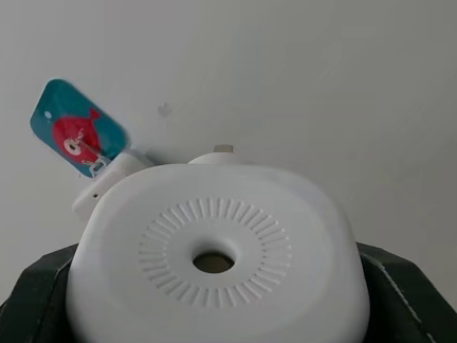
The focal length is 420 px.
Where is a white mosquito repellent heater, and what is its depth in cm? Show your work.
Position in the image: (218, 306)
Opposite edges: (69, 314), (367, 314)
Size in pixels = 367 - 69 = 298 px
True size: about 5.2 cm
Depth = focal length * true size / size in pixels = 420 * 5.2 / 298 = 7.3 cm
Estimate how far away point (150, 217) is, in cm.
8.9
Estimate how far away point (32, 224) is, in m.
0.492
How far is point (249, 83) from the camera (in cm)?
26.9
